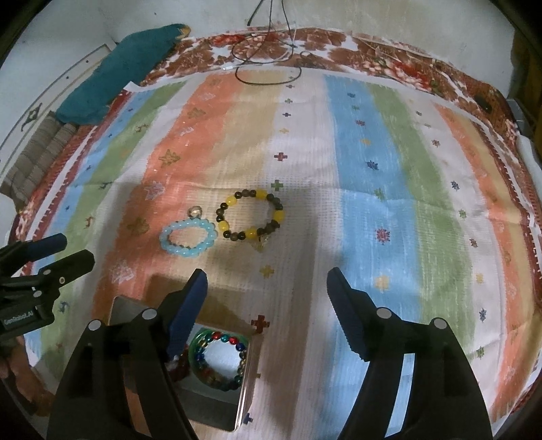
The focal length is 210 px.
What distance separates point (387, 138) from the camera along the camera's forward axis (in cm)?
31.1

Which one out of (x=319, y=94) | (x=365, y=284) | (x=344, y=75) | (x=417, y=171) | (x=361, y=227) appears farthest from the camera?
(x=344, y=75)

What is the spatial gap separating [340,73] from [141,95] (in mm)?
602

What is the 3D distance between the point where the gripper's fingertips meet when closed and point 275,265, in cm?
9.7

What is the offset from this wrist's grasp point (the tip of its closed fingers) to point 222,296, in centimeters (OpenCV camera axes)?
(-5.4, 4.5, 8.4)

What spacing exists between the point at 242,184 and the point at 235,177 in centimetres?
1.8

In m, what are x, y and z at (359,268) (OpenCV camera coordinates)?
(0.100, 0.052, 0.214)

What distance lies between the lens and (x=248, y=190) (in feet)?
0.896

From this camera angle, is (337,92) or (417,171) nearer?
(417,171)

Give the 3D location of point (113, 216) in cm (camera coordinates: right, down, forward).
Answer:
(-25.0, -0.9, 26.4)

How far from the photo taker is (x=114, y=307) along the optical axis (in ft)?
0.482

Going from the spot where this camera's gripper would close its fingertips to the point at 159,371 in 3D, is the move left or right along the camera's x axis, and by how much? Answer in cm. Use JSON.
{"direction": "left", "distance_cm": 3.6}

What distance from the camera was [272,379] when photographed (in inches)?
6.51

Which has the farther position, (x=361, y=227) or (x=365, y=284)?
(x=361, y=227)

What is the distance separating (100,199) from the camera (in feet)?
0.937

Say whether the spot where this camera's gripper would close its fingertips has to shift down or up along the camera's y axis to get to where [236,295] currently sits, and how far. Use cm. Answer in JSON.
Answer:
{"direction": "down", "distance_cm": 4.3}

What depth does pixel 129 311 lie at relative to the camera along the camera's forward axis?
16.2cm

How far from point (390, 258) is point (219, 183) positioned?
0.245 meters

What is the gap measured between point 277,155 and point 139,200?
0.225m

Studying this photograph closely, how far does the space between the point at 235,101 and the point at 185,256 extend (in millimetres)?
330

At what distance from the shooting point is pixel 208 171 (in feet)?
0.969

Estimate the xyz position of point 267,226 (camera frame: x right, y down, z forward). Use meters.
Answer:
(-0.004, 0.006, 0.247)

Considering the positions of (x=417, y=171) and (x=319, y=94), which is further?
(x=319, y=94)

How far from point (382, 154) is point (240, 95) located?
1.019ft

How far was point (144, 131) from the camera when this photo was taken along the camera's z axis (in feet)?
1.202

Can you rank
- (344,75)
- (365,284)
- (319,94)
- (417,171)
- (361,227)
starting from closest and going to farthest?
(365,284), (361,227), (417,171), (319,94), (344,75)

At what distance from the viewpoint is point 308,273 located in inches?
8.49
